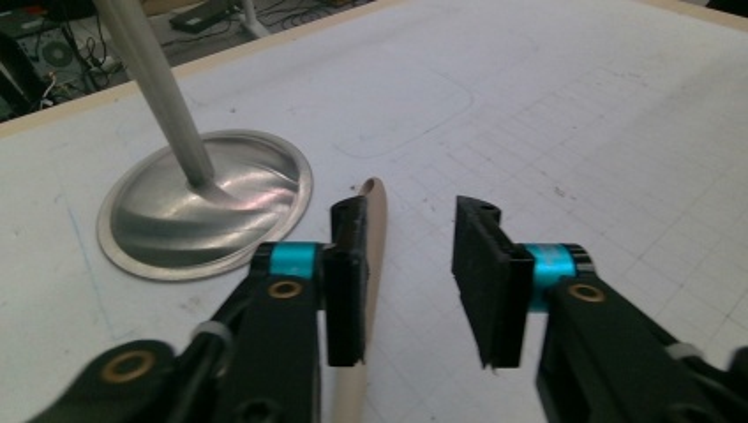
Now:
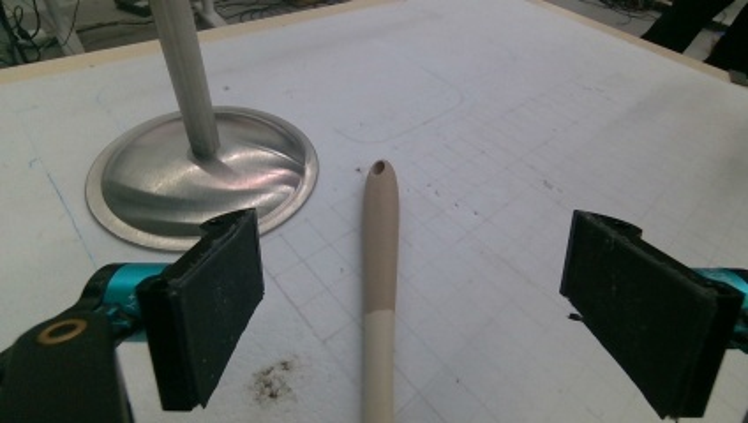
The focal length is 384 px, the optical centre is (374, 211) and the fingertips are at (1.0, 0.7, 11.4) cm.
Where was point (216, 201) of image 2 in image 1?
[209, 228]
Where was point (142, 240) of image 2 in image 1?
[139, 271]
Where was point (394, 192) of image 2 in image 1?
[382, 211]
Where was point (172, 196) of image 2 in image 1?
[168, 226]
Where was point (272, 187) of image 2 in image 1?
[272, 206]
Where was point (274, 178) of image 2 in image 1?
[274, 198]
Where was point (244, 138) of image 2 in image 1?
[249, 158]
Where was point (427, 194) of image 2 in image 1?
[423, 210]
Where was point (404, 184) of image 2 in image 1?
[399, 200]
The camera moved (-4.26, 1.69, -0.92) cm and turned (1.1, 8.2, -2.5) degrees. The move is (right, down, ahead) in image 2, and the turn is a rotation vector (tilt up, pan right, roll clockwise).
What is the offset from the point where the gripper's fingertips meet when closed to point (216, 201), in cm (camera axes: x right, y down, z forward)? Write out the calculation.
Same point in image 1: (209, 228)
Lens distortion: small
With the camera's turn undone = (209, 228) rotated by (-1.1, -8.2, 2.5) degrees = (138, 228)
Parallax in x = 138 - 216 = -78 px
Pixels from centre = 138 - 374 = -236 px
Depth = (focal length × move right - pixels from centre × move ahead) / parallax = (384 × (-4.26) - (-236) × (-0.92)) / (-78) = (-1635.84 - 217.12) / (-78) = -1852.96 / (-78) = 23.8 cm
Right of the camera = (x - centre x) × depth / focal length = (216 - 374) × 23.8 / 384 = -9.8 cm
Down from the camera = (y - centre y) × depth / focal length = (201 - 211) × 23.8 / 384 = -0.6 cm
From the fingertips = (right, down, depth) - fingertips = (-9.8, -0.6, 23.8) - (1.0, 0.7, 11.4) = (-10.8, -1.3, 12.4) cm
Is that point where the fingertips would close? no
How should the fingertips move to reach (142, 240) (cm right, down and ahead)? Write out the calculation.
Same point in image 1: (139, 271)
Lens distortion: small
With the camera's turn undone = (139, 271) rotated by (-1.1, -8.2, 2.5) degrees = (52, 273)
Parallax in x = 52 - 142 = -90 px
Pixels from centre = 52 - 374 = -322 px
Depth = (focal length × move right - pixels from centre × move ahead) / parallax = (384 × (-4.26) - (-322) × (-0.92)) / (-90) = (-1635.84 - 296.24) / (-90) = -1932.08 / (-90) = 21.5 cm
Right of the camera ≈ -13.1 cm
Down from the camera ≈ 1.7 cm
From the fingertips = (right, down, depth) - fingertips = (-13.1, 1.7, 21.5) - (1.0, 0.7, 11.4) = (-14.1, 1.0, 10.1) cm
Is that point where the fingertips would close? no
